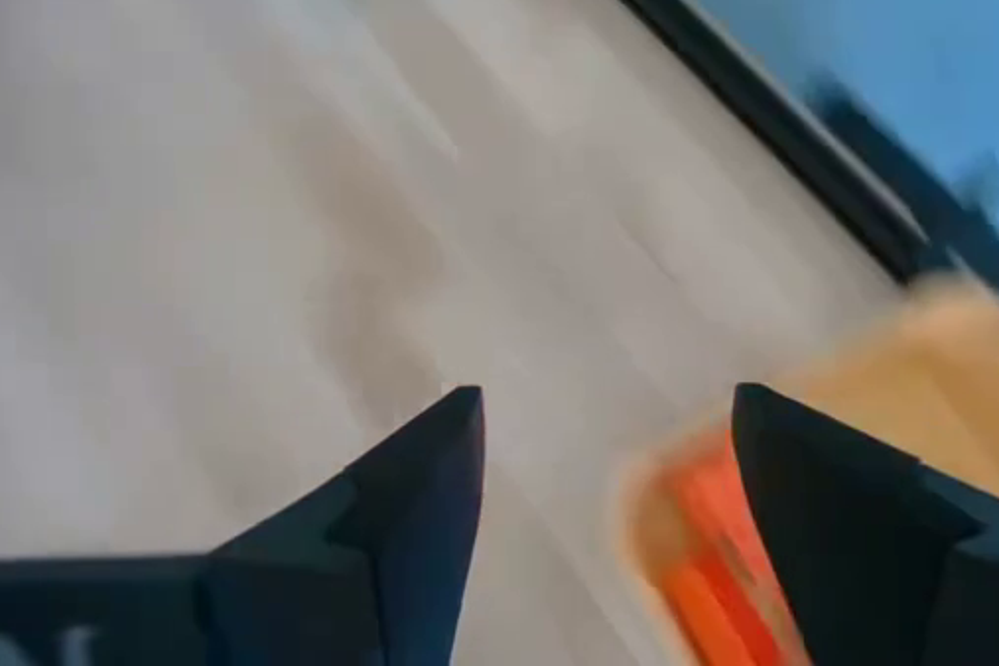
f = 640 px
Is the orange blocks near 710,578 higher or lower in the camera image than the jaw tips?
In the camera image, the orange blocks near 710,578 appears lower than the jaw tips.
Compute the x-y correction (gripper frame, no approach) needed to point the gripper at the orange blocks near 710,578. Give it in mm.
The in-plane displacement from the gripper axis to the orange blocks near 710,578 amounts to 66 mm right and 170 mm down.
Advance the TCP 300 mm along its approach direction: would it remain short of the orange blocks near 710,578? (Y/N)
N
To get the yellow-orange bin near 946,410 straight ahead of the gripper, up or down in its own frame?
In the gripper's own frame, the vertical direction toward the yellow-orange bin near 946,410 is down.
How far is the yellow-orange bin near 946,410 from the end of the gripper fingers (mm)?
My estimate: 309 mm.
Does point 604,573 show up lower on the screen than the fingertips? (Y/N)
Y.
